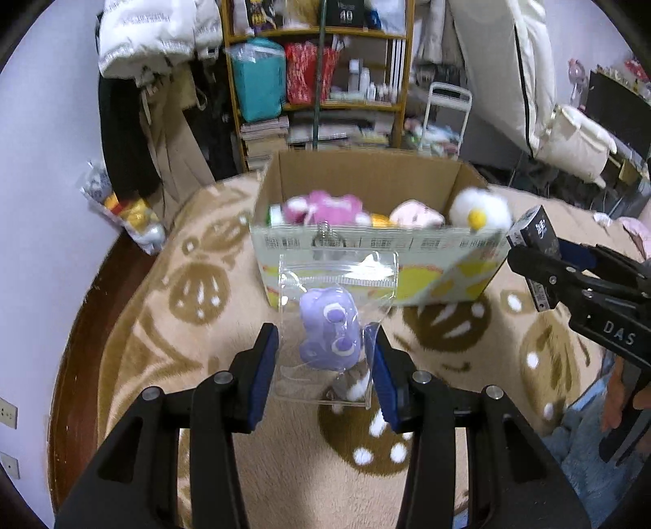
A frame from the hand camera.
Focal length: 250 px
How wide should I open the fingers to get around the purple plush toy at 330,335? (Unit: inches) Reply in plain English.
Side to side, the width of the purple plush toy at 330,335 is about 1.0 in.
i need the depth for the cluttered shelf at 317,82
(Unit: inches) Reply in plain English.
The range from the camera to the cluttered shelf at 317,82 is 28.1 in.
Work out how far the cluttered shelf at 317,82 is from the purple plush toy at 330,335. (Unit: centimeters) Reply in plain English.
The straight-line distance between the cluttered shelf at 317,82 and the purple plush toy at 330,335 is 90.9 cm.
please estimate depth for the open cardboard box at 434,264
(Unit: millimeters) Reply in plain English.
Measured from the camera, the open cardboard box at 434,264 is 207 mm away.
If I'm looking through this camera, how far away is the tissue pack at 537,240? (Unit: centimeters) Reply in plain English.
The camera sees the tissue pack at 537,240 at a depth of 11.5 cm.
